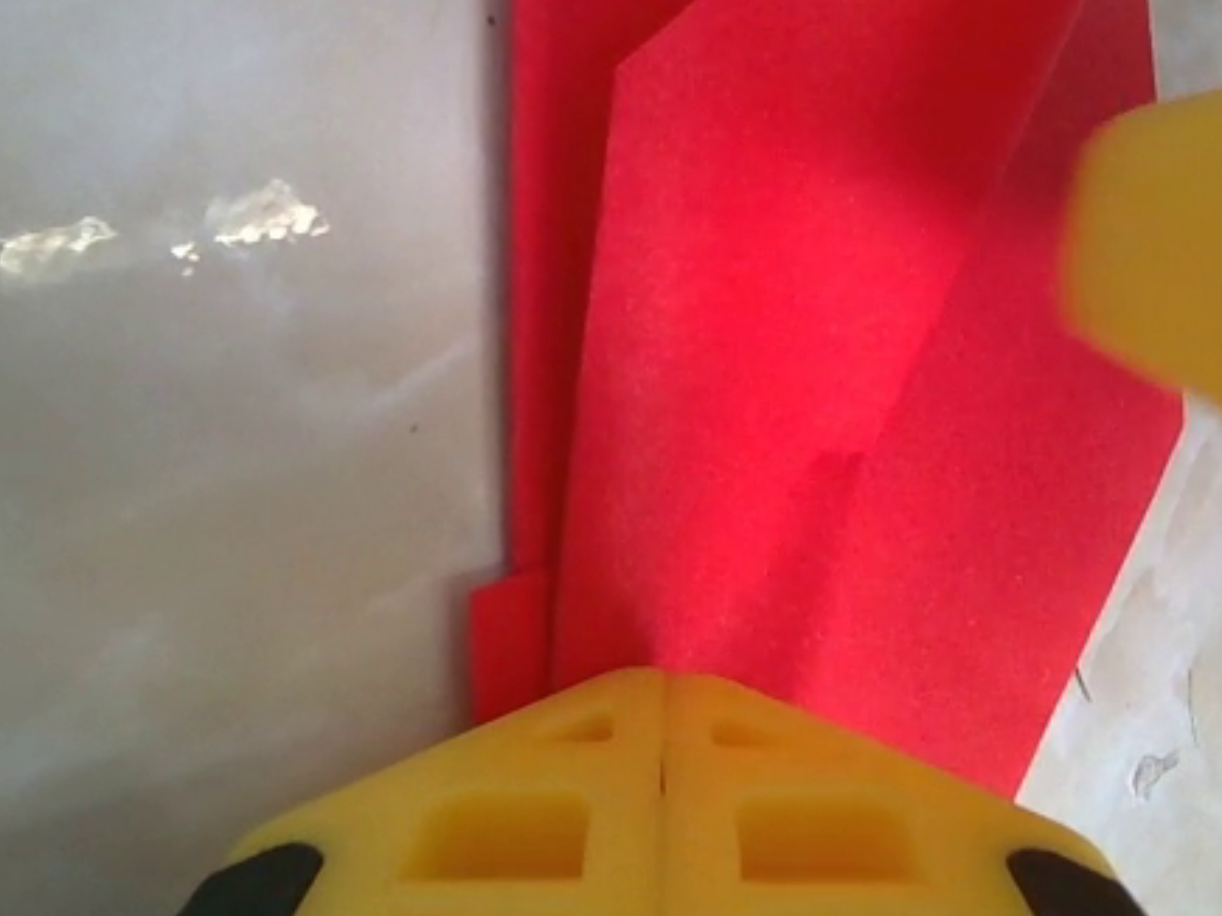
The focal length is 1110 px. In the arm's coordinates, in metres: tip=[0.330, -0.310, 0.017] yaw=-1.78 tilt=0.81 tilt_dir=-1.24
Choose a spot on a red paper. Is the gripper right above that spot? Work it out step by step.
Red paper: pixel (827, 470)
Where the gripper would land: (637, 716)
Gap right in the picture ~ 0.018 m
Gap up in the picture ~ 0.020 m
Picture right, in the arm's axes = (cos(yaw), sin(yaw)) = (cos(-1.78), sin(-1.78)) = (-0.208, -0.978)
Picture up, in the arm's axes = (-sin(yaw), cos(yaw)) = (0.978, -0.208)
Move = gap right * picture right + gap up * picture up = 0.018 * (-0.208, -0.978) + 0.020 * (0.978, -0.208) = (0.016, -0.022) m
New position = tip + move = (0.330, -0.310) + (0.016, -0.022) = (0.346, -0.332) m
Distance to move = sqrt(0.016**2 + (-0.022)**2) = 0.027 m
Lined up (within 0.02 m)? 0.027 >= 0.02, so no
